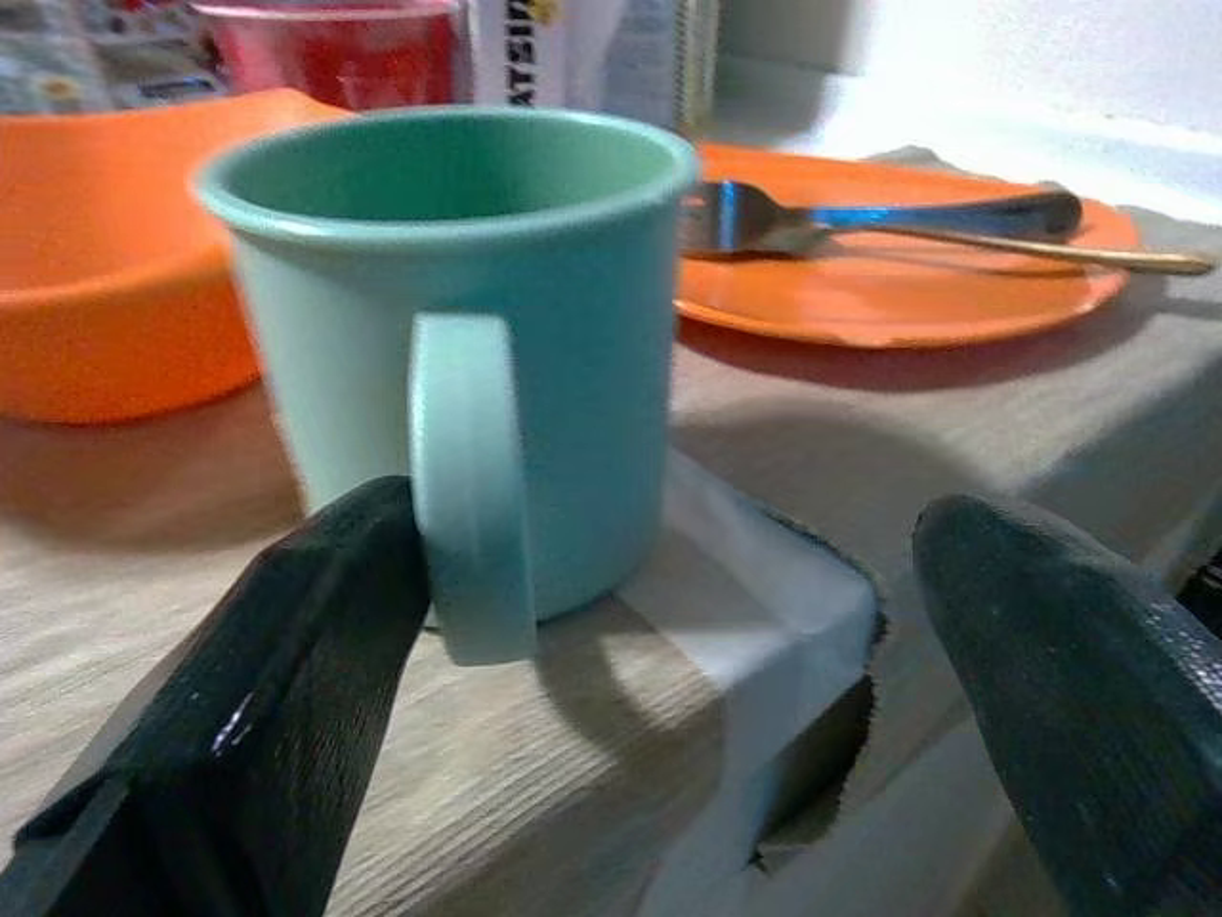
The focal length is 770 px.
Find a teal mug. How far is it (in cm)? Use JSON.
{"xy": [455, 272], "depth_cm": 9.6}
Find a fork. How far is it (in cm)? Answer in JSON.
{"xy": [732, 218], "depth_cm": 28.3}
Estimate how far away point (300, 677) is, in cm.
6.4
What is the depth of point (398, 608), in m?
0.086
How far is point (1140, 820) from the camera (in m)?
0.061
